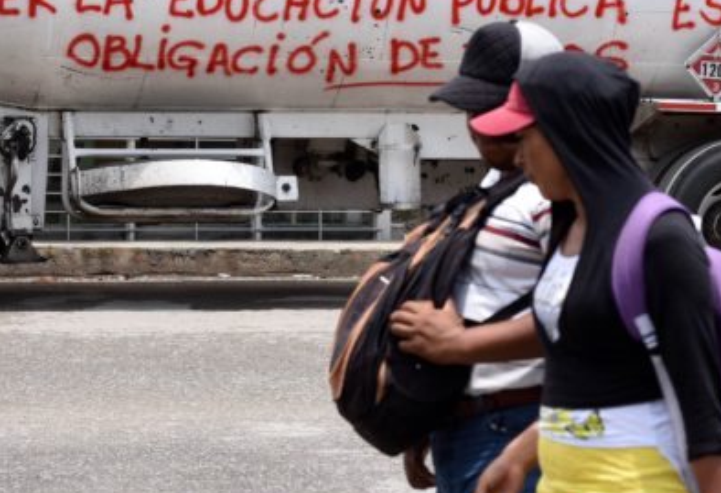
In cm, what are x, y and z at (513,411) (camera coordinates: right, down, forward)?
(31, 33, 415)

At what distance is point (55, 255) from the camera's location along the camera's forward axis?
15.5m

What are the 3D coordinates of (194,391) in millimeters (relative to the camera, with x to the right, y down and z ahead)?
(-803, 701, 9990)

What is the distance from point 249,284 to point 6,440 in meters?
6.72

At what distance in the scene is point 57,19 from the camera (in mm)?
12779

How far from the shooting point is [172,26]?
42.5ft

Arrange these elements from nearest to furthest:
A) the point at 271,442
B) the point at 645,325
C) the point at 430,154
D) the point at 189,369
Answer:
the point at 645,325 → the point at 271,442 → the point at 189,369 → the point at 430,154

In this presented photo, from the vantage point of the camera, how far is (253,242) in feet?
54.9

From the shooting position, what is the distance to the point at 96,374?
1045 centimetres

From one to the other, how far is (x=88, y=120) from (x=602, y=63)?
10035mm

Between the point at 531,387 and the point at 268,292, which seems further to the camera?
the point at 268,292

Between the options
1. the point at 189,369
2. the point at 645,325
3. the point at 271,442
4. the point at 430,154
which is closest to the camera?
the point at 645,325

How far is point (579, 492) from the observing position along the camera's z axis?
3.46m

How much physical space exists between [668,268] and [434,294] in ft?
2.79

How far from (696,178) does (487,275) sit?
9.98 metres

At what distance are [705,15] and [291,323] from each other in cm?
346

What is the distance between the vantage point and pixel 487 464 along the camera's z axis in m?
4.14

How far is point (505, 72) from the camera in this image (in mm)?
4198

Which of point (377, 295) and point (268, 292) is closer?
point (377, 295)

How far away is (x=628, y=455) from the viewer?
134 inches

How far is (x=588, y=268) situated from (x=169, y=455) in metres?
5.07

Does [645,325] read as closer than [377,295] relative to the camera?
Yes

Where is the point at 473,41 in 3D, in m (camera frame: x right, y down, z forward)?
(0.23, -0.42, 4.29)
